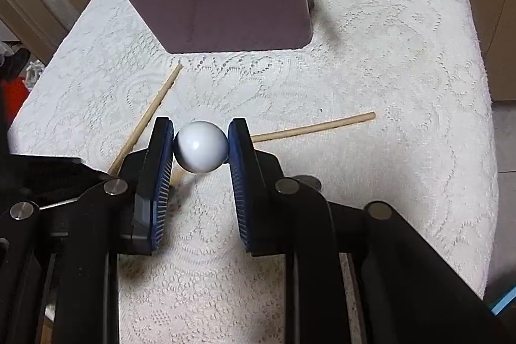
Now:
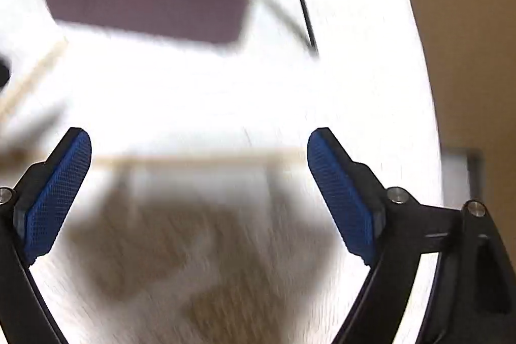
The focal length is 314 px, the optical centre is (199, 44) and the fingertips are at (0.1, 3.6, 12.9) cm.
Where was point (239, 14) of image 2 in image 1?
[306, 20]
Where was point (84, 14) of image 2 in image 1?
[189, 45]
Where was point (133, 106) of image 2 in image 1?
[238, 103]
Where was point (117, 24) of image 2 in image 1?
[216, 47]
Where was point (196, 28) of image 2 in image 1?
[274, 38]
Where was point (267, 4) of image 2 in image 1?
[329, 3]
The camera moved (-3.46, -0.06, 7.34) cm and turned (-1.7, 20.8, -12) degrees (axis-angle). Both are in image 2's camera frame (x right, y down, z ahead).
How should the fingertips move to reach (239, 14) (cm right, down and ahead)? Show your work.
Match in image 1: (306, 20)
Lens distortion: too large to triangulate
Estimated depth ≈ 20.3 cm
Right of the camera = (x − centre x) × depth ÷ focal length = (239 − 199) × 20.3 ÷ 314 = 2.6 cm
Down from the camera = (y − centre y) × depth ÷ focal length = (14 − 44) × 20.3 ÷ 314 = -1.9 cm
Offset = (right, down, depth) − fingertips = (2.6, -1.9, 20.3) − (0.1, 3.6, 12.9) = (2.5, -5.5, 7.4) cm
Between the fingers? no
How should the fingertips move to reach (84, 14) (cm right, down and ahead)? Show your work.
Match in image 1: (189, 45)
Lens distortion: too large to triangulate
Estimated depth ≈ 23.9 cm
Right of the camera ≈ -9.3 cm
Down from the camera ≈ -2.4 cm
Offset = (right, down, depth) − fingertips = (-9.3, -2.4, 23.9) − (0.1, 3.6, 12.9) = (-9.4, -6.0, 11.0) cm
Between the fingers? no
